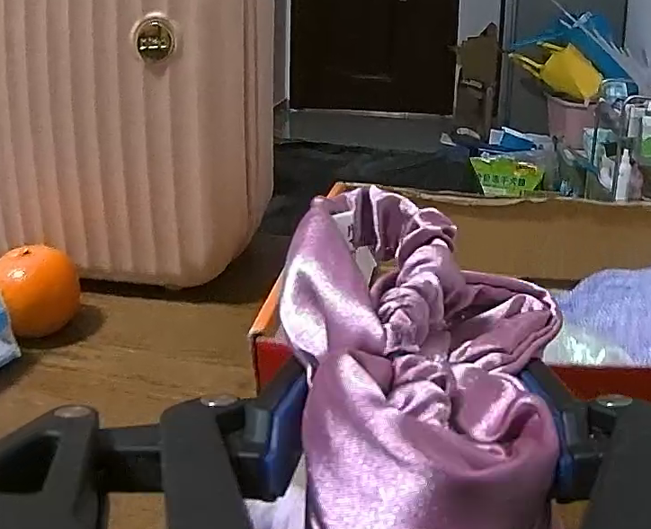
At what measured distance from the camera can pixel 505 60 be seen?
2710mm

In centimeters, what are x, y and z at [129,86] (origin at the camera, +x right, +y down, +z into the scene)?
(-12.4, -10.8, 39.9)

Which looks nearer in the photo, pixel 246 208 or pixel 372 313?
pixel 372 313

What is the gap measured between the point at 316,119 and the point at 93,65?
4.304 meters

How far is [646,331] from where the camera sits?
305mm

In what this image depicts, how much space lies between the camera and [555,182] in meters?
2.474

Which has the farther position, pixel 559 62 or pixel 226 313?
pixel 559 62

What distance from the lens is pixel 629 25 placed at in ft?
8.171

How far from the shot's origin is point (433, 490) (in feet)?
0.332

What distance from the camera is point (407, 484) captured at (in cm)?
10.3

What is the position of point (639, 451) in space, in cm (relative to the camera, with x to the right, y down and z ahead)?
(4.3, 2.7, 8.5)

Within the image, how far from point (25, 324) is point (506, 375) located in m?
0.345

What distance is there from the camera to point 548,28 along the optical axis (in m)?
2.632

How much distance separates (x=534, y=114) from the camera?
2776 millimetres

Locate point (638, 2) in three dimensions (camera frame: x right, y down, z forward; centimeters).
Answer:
(125.1, -105.8, 236.2)

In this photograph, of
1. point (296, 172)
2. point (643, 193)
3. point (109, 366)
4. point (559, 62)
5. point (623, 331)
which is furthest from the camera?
point (559, 62)

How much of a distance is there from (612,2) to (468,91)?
1751 mm

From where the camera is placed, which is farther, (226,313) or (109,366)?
(226,313)

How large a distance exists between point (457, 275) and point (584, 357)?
156 mm

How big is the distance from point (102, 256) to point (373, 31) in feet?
14.265

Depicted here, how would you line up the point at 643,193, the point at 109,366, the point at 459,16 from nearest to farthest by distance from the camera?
1. the point at 109,366
2. the point at 643,193
3. the point at 459,16

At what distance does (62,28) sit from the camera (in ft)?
1.277

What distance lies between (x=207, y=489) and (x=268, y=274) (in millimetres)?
419
